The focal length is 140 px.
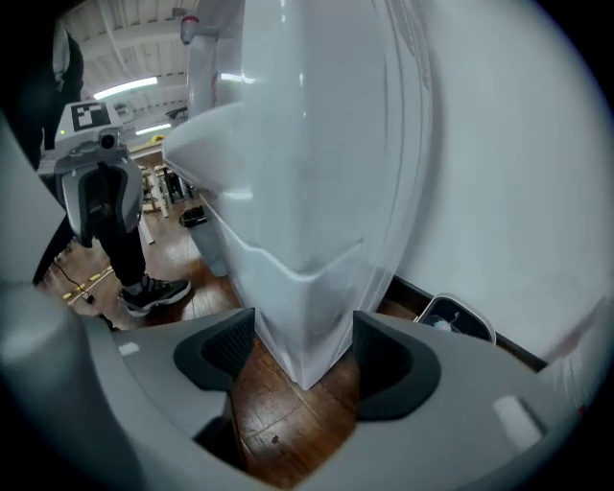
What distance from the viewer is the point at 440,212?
25.5 centimetres

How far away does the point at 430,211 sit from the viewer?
0.272m

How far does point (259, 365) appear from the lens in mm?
285

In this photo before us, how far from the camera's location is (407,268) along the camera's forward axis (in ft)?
1.169

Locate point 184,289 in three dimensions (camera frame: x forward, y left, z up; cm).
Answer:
(46.9, 49.8, -19.3)

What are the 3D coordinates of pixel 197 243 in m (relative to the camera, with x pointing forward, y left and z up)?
(0.467, 0.413, -0.004)

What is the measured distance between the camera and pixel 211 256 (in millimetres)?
502

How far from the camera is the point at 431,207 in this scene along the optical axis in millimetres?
267

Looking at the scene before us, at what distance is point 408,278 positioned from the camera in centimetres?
36.2

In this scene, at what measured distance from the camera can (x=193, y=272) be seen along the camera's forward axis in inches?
23.08

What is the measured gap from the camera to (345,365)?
0.881 ft

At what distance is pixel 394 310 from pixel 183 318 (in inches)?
28.12

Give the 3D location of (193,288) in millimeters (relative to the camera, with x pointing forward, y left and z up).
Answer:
(508, 485, -198)

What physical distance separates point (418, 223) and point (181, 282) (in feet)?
2.790
